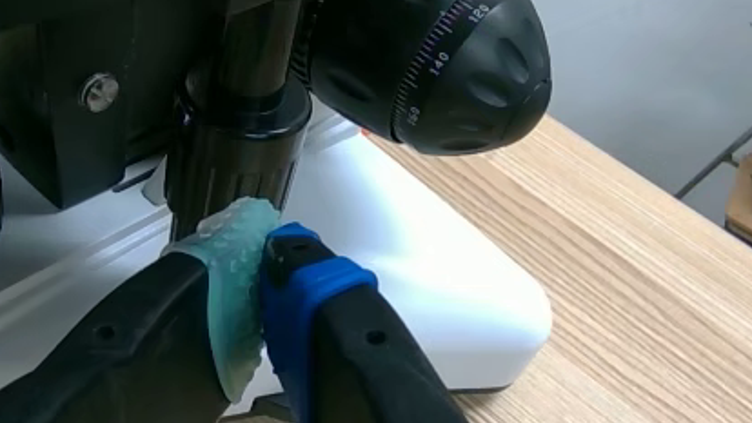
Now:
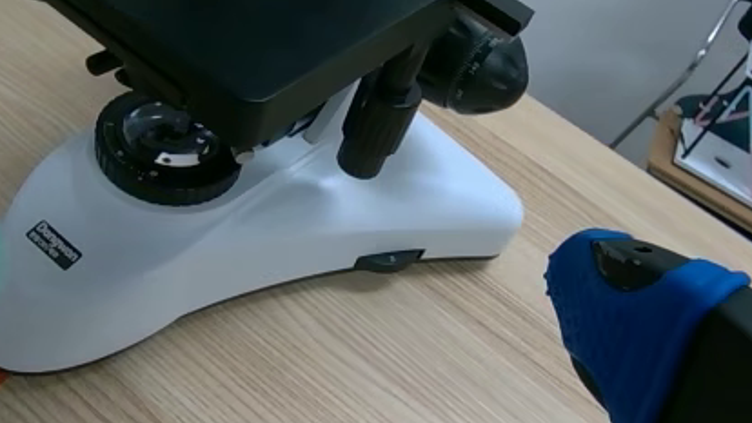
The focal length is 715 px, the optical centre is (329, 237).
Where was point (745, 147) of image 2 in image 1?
out of view
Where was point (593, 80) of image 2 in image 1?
[656, 121]
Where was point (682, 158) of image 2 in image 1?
out of view
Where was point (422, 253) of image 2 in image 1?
hidden
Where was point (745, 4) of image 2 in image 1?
out of view
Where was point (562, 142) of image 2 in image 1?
[618, 197]
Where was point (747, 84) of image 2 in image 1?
out of view
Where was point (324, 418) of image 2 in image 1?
out of view
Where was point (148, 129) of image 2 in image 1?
out of view
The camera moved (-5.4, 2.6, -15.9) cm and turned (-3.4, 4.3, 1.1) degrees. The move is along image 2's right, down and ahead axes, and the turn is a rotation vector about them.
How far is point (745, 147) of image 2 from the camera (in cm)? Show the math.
Match in image 1: out of view, so can't triangulate
Depth by eye ≈ 113.5 cm
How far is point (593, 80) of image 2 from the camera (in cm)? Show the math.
Match in image 1: (656, 121)
Lens distortion: small
Without the rotation = (656, 121) rotated by (3.4, -4.3, -1.1) degrees = (594, 76)
Shift in y = 76 − 80 = -4 px, too small to triangulate
Depth by eye ≈ 140.6 cm
